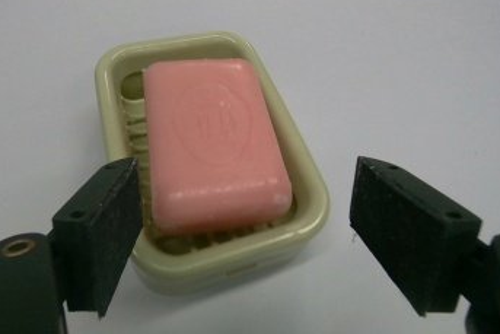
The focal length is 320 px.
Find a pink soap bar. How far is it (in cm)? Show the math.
Pixel: (220, 183)
Opposite edges: (149, 149), (276, 141)
Apparent span = sqrt((276 - 149)**2 + (149 - 141)**2) = 127 px
Real span ~ 5.1 cm
Depth = focal length * real span / apparent span = 320 * 5.1 / 127 = 12.9 cm
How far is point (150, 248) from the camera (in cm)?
11.6
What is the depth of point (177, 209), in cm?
11.4
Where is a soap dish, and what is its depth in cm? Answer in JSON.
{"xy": [188, 263], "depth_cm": 11.4}
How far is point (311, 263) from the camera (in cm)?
14.8
